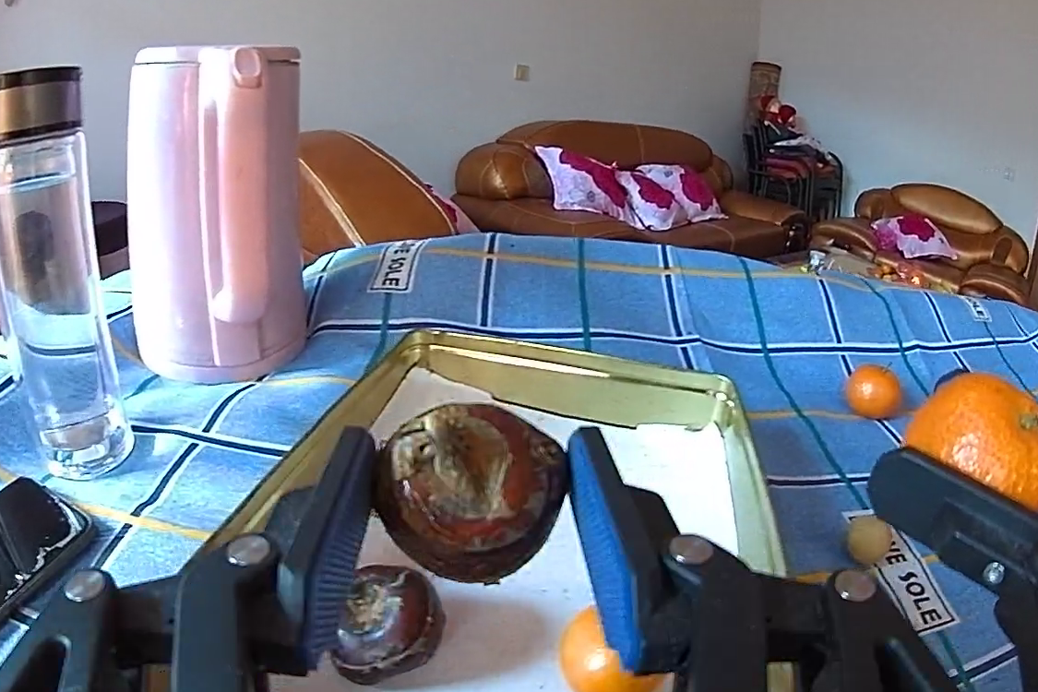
Pushing the gold-rimmed tray seen at 751,480 to the blue checked cloth seen at 625,294 moves it, in depth from the camera, farther
Pushing the dark brown mangosteen seen at 472,491 to the gold-rimmed tray seen at 751,480 moves it, in depth from the camera, farther
If the gold-rimmed tray seen at 751,480 were picked up and set down at the dark brown mangosteen seen at 472,491, it would have traveled across the image to the left.
For the dark brown mangosteen seen at 472,491 versus the blue checked cloth seen at 625,294 in the camera frame, the vertical direction is down.
Vertical direction of the gold-rimmed tray seen at 751,480 from the blue checked cloth seen at 625,294 in the frame: down
